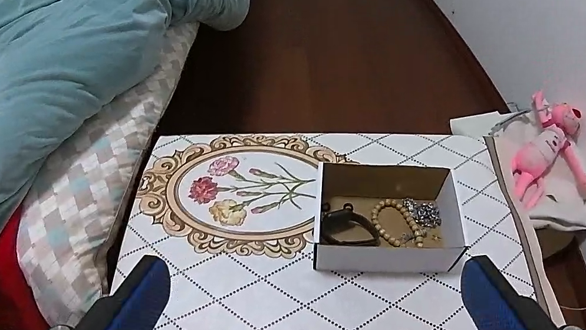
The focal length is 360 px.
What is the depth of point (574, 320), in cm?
73.6
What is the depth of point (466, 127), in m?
0.94
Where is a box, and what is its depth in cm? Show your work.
Pixel: (341, 182)
Endpoints: (389, 272), (392, 165)
Apparent size = sqrt((392 - 389)^2 + (272 - 165)^2) = 107 px
Physical size: about 13.6 cm
Distance = focal length * physical size / apparent size = 360 * 13.6 / 107 = 45.8 cm
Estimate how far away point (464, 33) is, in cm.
150.1
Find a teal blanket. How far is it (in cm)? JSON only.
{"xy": [72, 22], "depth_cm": 52.3}
